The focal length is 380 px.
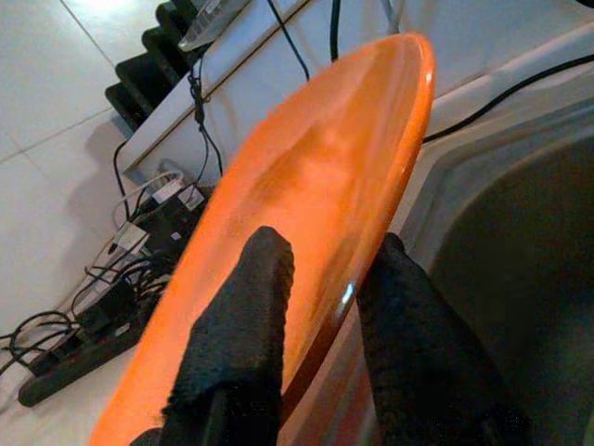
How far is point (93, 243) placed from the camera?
744mm

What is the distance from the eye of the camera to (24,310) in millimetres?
656

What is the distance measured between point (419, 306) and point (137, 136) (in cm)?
73.9

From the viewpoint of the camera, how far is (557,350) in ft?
0.955

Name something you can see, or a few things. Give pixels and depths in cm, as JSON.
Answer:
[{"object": "plate", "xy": [316, 205], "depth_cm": 18.4}]

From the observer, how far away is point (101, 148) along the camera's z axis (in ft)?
2.604

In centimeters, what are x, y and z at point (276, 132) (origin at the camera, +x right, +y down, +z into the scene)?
(-1.3, -5.5, 23.3)

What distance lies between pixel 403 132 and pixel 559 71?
0.334 metres

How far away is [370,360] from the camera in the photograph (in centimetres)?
7.4

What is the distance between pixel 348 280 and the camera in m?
0.079

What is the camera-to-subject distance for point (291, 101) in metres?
0.219

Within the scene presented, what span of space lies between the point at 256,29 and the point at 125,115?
0.443 meters

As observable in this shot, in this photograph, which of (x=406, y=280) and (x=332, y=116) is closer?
(x=406, y=280)

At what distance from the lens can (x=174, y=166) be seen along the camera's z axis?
734 mm

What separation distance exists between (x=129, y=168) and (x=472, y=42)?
2.274 feet

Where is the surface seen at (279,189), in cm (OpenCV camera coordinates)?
(-1.0, -1.8, 22.1)

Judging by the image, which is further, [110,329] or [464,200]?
[110,329]

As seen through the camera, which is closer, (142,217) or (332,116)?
(332,116)
